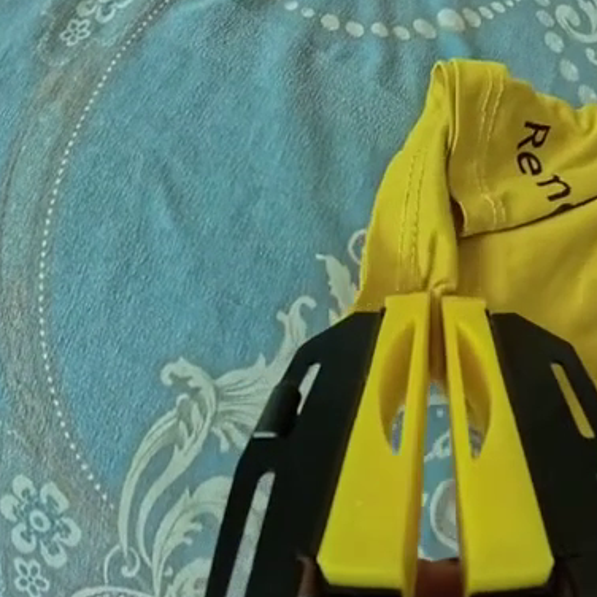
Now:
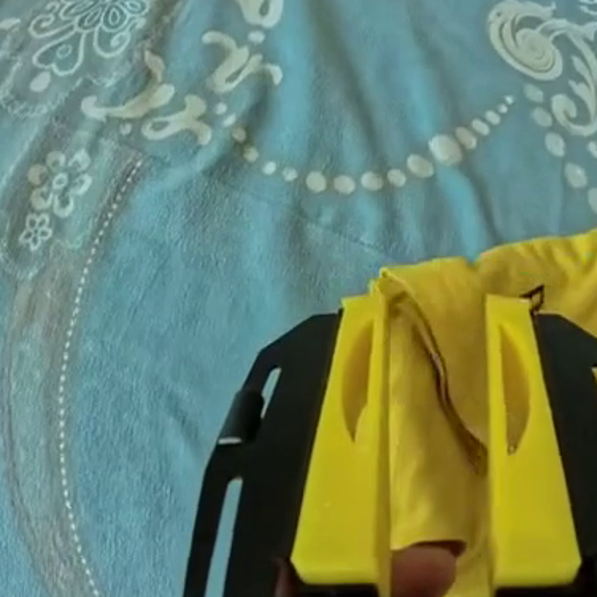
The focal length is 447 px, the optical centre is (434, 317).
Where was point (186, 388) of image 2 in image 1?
[179, 162]
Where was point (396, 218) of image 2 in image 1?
[396, 61]
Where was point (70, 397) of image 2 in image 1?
[72, 160]
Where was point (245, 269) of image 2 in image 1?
[254, 76]
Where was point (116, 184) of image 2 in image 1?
[155, 2]
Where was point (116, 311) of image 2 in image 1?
[132, 95]
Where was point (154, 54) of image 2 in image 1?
out of view
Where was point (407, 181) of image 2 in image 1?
[411, 37]
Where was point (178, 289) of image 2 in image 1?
[192, 84]
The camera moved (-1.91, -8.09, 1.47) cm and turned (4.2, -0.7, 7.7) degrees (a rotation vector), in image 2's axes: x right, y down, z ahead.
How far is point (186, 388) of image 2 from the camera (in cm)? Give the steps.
Same point in image 1: (179, 162)
Lens distortion: too large to triangulate
Depth by eye ≈ 19.3 cm
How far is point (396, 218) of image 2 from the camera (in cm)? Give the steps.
Same point in image 1: (396, 61)
Lens distortion: too large to triangulate
Depth by eye ≈ 25.3 cm
